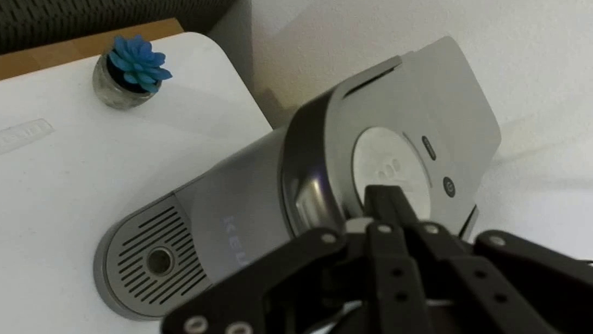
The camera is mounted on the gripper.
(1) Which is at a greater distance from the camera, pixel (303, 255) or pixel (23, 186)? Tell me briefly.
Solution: Pixel (23, 186), I'd say.
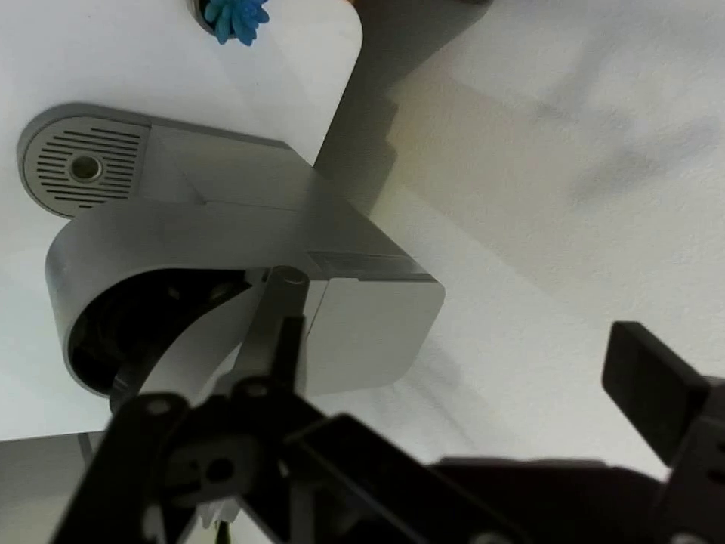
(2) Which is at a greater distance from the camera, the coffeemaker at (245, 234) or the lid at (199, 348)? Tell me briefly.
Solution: The coffeemaker, I'd say.
